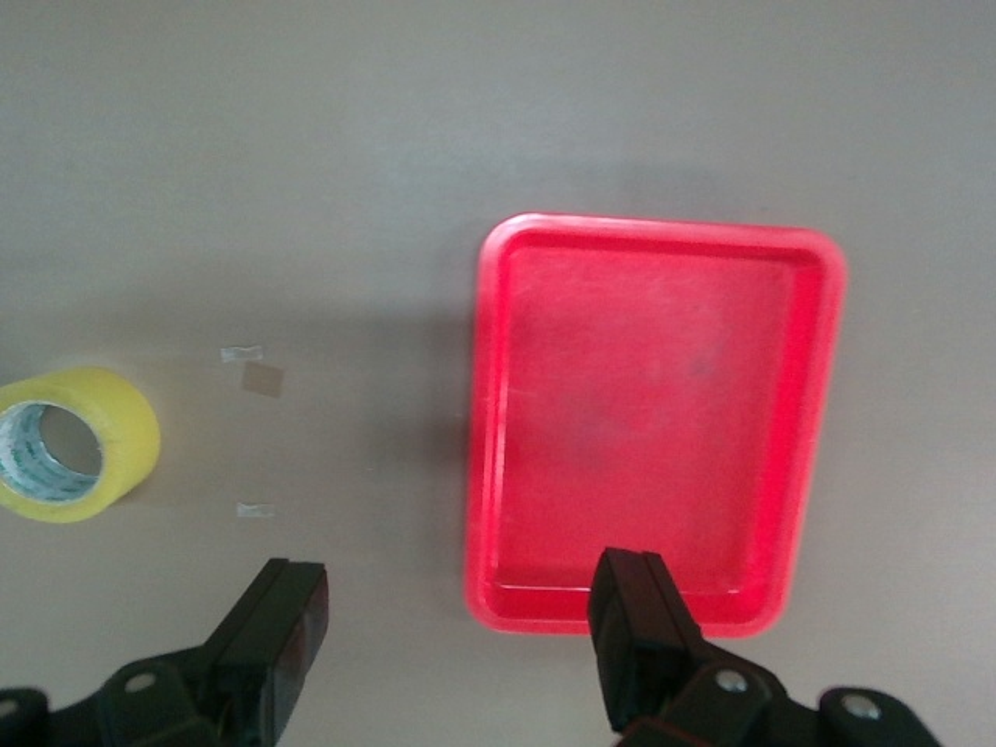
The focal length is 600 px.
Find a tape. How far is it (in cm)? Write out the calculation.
Location: (39, 489)
Opposite edges: (80, 368), (80, 519)
Size in the image = 519 - 368 = 151 px
Physical size ≈ 11.0 cm
Depth = focal length * physical size / size in the image = 600 * 11.0 / 151 = 43.7 cm
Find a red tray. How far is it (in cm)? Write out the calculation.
Location: (651, 357)
Opposite edges: (474, 419), (816, 438)
Size in the image = sqrt((816 - 474)^2 + (438 - 419)^2) = 343 px
Physical size ≈ 26.2 cm
Depth = focal length * physical size / size in the image = 600 * 26.2 / 343 = 45.8 cm
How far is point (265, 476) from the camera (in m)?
0.48
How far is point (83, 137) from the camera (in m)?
0.42
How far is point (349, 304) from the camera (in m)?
0.46
